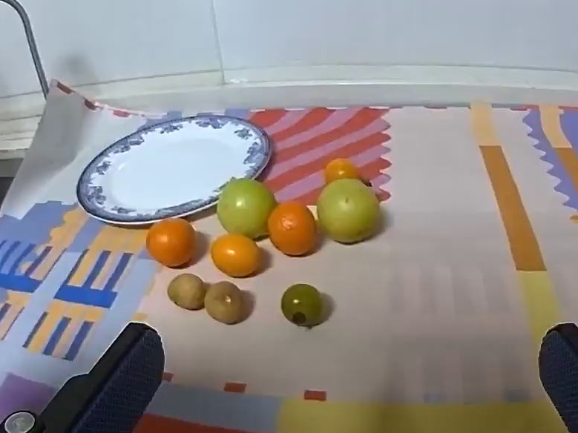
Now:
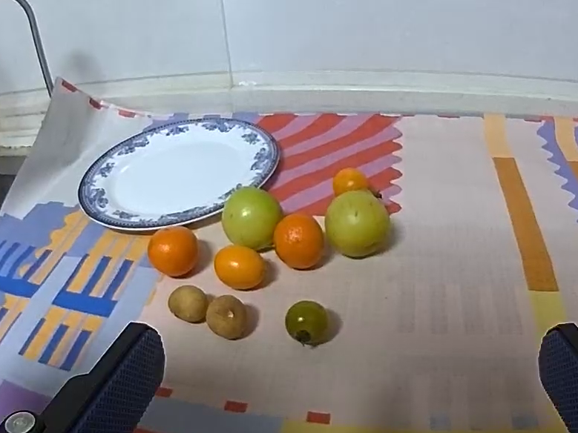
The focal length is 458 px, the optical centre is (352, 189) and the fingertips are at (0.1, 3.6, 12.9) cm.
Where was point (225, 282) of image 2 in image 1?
[222, 269]
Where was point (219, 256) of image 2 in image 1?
[215, 245]
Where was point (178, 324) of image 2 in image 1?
[178, 312]
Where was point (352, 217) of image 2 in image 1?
[343, 204]
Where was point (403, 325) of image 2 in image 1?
[395, 305]
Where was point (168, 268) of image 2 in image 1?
[167, 259]
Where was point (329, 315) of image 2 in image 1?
[323, 298]
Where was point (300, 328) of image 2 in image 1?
[295, 310]
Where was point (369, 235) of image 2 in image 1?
[360, 221]
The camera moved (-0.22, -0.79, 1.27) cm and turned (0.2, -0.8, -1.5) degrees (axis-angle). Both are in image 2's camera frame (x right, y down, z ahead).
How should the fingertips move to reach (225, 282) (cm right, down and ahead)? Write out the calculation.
Same point in image 1: (222, 269)
Lens distortion: small
Without the rotation = (222, 269) rotated by (-0.2, 0.8, 1.5) degrees = (227, 267)
Parallax in y = 267 - 282 = -15 px
Pixels from centre = 267 - 189 = 78 px
Depth = (focal length * move down - pixels from centre * move ahead) / parallax = (458 * (-0.79) - 78 * 1.27) / (-15) = (-361.82 - 99.06) / (-15) = -460.88 / (-15) = 30.7 cm
Right of the camera: about -8.9 cm
Down from the camera: about 6.5 cm
Offset = (right, down, depth) - fingertips = (-8.9, 6.5, 30.7) - (0.1, 3.6, 12.9) = (-9.0, 2.9, 17.8) cm
If I closed now, would that point be between the fingertips? no
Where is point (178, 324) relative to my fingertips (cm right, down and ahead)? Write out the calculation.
Same point in image 1: (178, 312)
Lens distortion: too large to triangulate
Estimated depth: about 29.6 cm
Right of the camera: about -12.2 cm
Down from the camera: about 9.5 cm
Offset = (right, down, depth) - fingertips = (-12.2, 9.5, 29.6) - (0.1, 3.6, 12.9) = (-12.3, 5.9, 16.7) cm
If I closed now, would that point be between the fingertips? no
